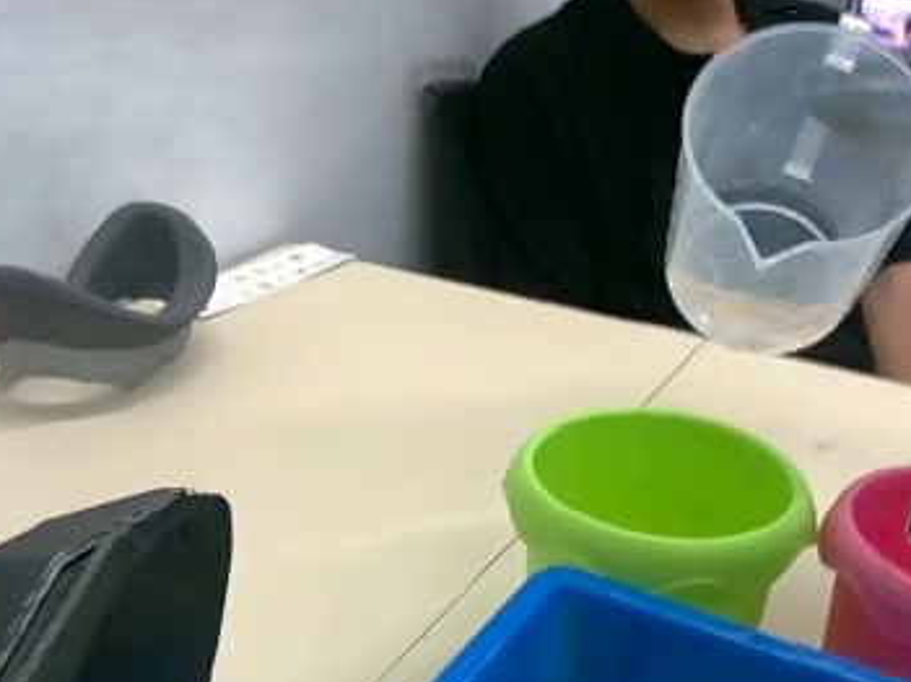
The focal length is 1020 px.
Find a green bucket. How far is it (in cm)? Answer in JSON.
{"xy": [678, 506], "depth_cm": 43.2}
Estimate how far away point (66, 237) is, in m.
0.70
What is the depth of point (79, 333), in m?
0.58
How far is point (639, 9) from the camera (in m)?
0.99
